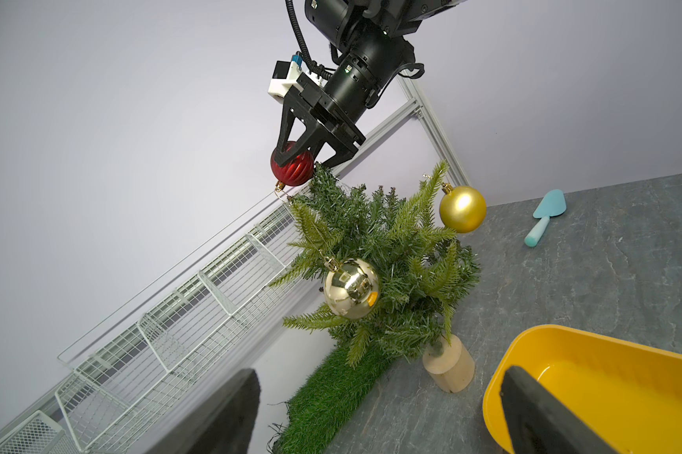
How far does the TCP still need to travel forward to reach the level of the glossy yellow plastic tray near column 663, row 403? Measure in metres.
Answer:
0.108 m.
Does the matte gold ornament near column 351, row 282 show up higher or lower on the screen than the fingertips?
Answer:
Higher.
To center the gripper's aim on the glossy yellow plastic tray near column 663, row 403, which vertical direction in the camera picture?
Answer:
Down.
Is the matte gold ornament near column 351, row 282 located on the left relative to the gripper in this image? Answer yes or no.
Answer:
Yes.
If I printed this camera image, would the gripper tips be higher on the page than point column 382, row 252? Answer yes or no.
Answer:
No.
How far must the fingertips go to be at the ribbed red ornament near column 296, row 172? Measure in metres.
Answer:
0.302 m.
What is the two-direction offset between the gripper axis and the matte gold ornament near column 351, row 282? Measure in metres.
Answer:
Left 0.022 m, then down 0.067 m.
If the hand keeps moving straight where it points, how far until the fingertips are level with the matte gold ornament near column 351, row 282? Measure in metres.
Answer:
0.144 m.
